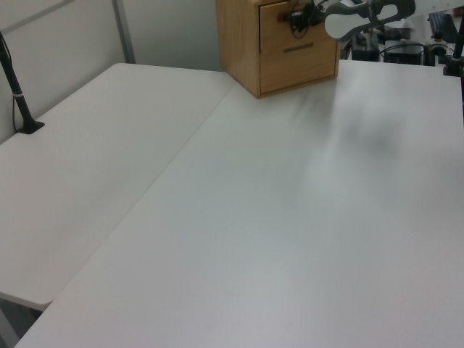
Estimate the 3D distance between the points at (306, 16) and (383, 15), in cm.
34.3
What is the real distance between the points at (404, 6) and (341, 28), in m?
0.173
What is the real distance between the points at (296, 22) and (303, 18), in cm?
4.8
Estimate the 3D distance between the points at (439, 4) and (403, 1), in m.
0.078
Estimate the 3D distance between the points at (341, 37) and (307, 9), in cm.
21.6
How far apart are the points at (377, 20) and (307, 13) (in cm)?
30.6
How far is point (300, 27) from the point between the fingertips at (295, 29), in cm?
1.7
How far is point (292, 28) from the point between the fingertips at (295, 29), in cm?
3.1
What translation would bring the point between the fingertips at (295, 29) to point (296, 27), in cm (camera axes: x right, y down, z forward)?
-0.2, 0.9, -4.9
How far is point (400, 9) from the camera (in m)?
1.023
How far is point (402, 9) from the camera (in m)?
1.020
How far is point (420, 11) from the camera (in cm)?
101.9
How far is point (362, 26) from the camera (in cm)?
111.1
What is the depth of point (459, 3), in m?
0.964
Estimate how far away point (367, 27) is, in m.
1.105
